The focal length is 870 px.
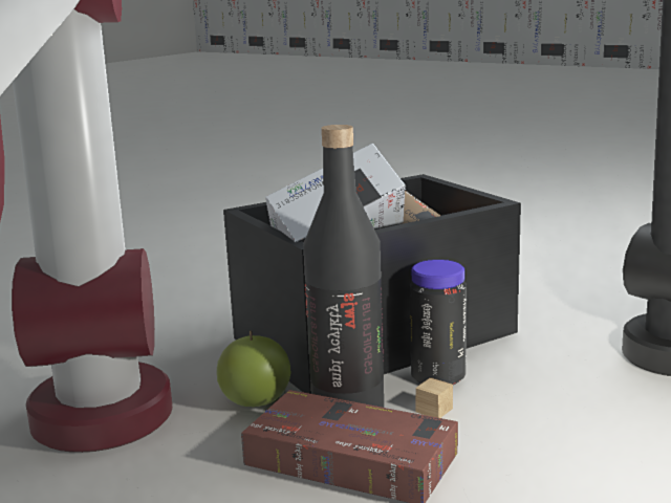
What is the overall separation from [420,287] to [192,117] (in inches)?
80.54

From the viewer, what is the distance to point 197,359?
1.059m

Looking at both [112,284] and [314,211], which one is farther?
[314,211]

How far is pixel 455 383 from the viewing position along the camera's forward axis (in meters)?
0.957

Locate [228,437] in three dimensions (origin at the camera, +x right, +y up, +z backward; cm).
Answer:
(-10.7, -18.6, -87.9)

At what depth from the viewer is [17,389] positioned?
3.299ft

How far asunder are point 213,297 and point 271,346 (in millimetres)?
359

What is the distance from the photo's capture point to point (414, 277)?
36.80 inches

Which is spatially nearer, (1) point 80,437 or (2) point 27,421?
(1) point 80,437

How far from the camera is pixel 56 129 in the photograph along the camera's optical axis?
81.0 cm

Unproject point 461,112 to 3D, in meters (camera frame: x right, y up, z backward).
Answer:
(0.403, 0.443, -2.763)

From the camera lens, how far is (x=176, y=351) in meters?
1.085

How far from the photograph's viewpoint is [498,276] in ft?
3.450

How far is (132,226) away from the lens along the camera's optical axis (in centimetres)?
163.3

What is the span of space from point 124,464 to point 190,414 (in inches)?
4.16

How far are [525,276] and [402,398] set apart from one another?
0.429 meters
